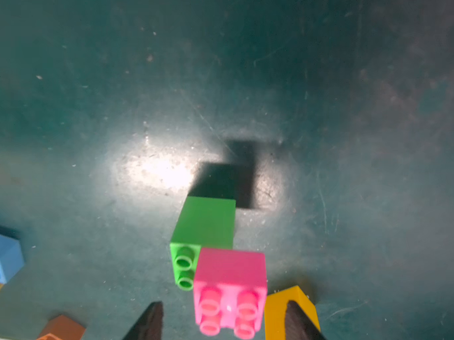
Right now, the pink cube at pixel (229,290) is 1 centimeter from the gripper tips.
